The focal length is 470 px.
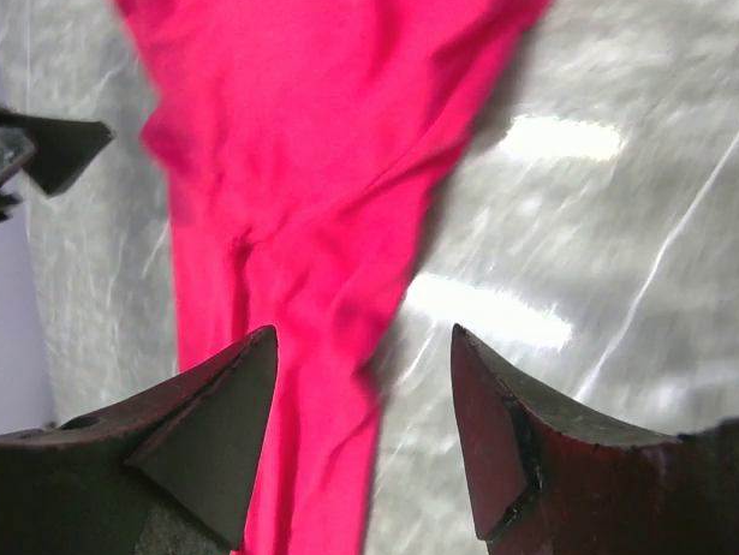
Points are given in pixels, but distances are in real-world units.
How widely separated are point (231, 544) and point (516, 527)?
0.064 m

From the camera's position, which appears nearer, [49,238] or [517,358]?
[517,358]

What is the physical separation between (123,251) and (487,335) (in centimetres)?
38.2

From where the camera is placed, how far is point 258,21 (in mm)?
261

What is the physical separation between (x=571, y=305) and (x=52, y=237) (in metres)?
0.606

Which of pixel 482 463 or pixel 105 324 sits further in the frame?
pixel 105 324

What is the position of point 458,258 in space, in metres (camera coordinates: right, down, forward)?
(0.044, -0.009, 0.234)

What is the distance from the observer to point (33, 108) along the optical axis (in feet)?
1.739

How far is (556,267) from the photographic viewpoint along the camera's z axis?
20.5 centimetres

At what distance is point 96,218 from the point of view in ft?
1.595

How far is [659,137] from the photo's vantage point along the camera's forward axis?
0.171 meters

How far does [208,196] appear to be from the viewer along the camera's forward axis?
12.74 inches

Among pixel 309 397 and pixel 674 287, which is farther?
pixel 309 397

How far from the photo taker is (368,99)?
0.225 metres

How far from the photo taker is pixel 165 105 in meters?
0.332

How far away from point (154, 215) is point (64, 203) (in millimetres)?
199

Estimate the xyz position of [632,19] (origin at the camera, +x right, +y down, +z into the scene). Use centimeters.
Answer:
(9.6, -9.4, 16.8)

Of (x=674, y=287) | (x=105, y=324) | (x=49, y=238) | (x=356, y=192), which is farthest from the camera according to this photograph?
(x=49, y=238)

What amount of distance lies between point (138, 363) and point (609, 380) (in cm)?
45.8

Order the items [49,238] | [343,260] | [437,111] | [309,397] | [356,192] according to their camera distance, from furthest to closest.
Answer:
[49,238]
[309,397]
[343,260]
[356,192]
[437,111]

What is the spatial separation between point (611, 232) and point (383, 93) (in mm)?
118

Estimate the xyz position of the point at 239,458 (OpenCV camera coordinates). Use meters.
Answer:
(-0.030, 0.042, 0.110)

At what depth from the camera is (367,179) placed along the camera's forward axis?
9.22 inches
